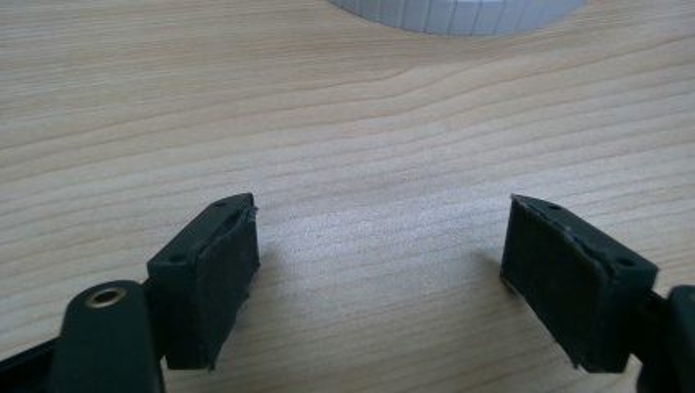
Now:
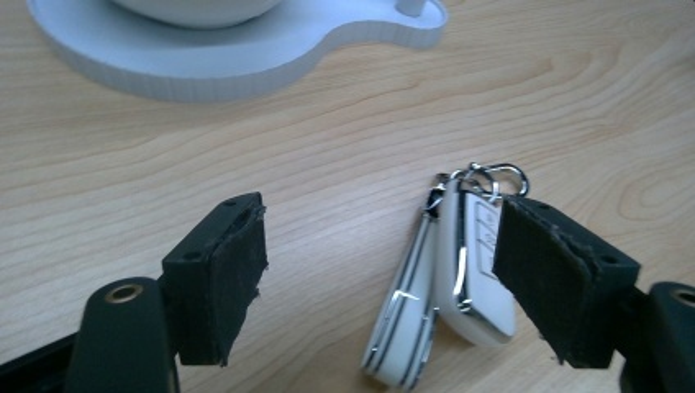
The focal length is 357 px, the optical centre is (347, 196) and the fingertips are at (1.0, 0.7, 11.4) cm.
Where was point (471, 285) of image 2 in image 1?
out of view
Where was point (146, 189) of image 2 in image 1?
[403, 127]
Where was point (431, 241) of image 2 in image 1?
out of view
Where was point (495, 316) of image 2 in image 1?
out of view
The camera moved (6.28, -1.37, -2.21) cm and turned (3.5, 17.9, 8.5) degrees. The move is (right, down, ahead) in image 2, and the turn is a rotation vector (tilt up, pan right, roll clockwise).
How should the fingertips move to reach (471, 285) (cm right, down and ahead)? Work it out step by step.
Match in image 1: out of view, so can't triangulate
Depth ≈ 12.2 cm
Right of the camera = (x − centre x) × depth ÷ focal length = (471 − 347) × 12.2 ÷ 357 = 4.2 cm
Down from the camera = (y − centre y) × depth ÷ focal length = (285 − 196) × 12.2 ÷ 357 = 3.0 cm
Offset = (right, down, depth) − fingertips = (4.2, 3.0, 12.2) − (1.0, 0.7, 11.4) = (3.2, 2.3, 0.8) cm
Between the fingers? no
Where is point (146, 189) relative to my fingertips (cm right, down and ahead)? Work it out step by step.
Match in image 1: (403, 127)
Lens distortion: small
Corrected for the turn = (403, 127) rotated by (-3.5, -17.9, -8.5) degrees = (282, 150)
Parallax in x = 282 − 146 = 136 px
Pixels from centre = 282 − 347 = -65 px
Depth = (focal length × move right − pixels from centre × move ahead) ÷ parallax = (357 × 6.28 − (-65) × (-2.21)) ÷ 136 = (2241.96 − 143.65) ÷ 136 = 2098.31 ÷ 136 = 15.4 cm
Right of the camera = (x − centre x) × depth ÷ focal length = (146 − 347) × 15.4 ÷ 357 = -8.7 cm
Down from the camera = (y − centre y) × depth ÷ focal length = (189 − 196) × 15.4 ÷ 357 = -0.3 cm
Offset = (right, down, depth) − fingertips = (-8.7, -0.3, 15.4) − (1.0, 0.7, 11.4) = (-9.7, -1.0, 4.0) cm
Between the fingers? no
